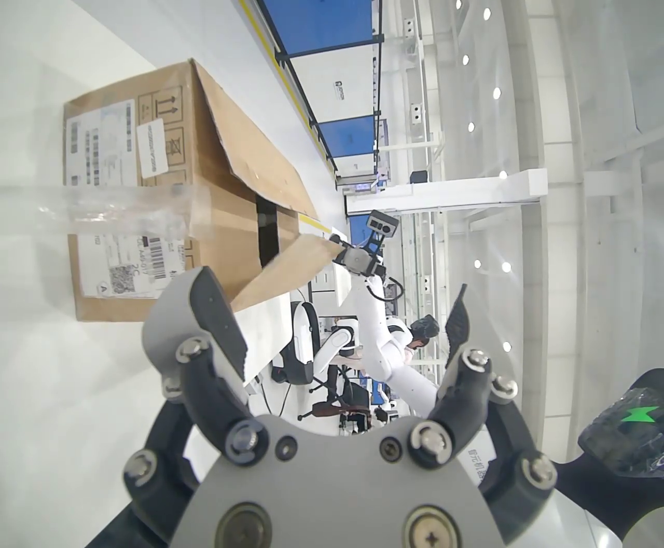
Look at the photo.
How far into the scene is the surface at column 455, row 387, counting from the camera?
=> 3 in.
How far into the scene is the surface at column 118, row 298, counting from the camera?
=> 9 in.
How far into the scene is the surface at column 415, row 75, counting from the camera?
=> 221 in.
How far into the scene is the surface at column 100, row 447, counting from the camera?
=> 10 in.
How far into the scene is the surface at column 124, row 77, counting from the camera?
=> 12 in.
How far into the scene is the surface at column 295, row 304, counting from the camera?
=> 84 in.
